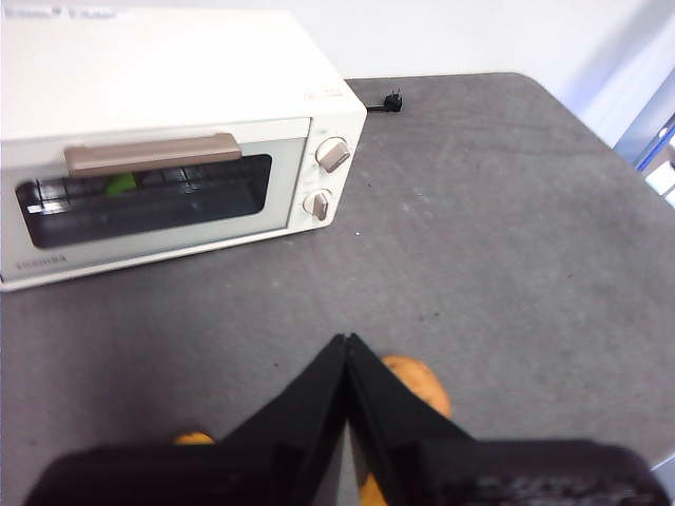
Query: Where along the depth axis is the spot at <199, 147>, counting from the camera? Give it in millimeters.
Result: 407 mm.
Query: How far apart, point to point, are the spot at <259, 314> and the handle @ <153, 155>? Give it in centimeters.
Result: 22.2 cm.
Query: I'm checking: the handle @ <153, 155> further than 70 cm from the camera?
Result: No.
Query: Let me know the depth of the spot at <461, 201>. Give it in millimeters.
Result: 768 mm.
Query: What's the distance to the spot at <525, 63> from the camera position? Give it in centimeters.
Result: 113.3 cm.
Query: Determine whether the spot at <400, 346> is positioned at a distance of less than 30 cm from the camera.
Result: No.
